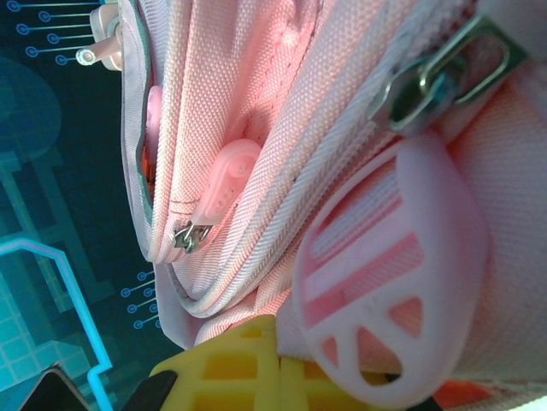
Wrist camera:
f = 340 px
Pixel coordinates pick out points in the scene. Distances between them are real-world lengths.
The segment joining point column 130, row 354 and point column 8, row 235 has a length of 316 mm.
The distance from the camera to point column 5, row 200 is 564 mm.
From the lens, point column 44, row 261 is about 594 mm away.
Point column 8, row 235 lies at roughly 568 mm from the camera.
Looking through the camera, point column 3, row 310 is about 568 mm away.
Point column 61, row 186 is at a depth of 604 mm.
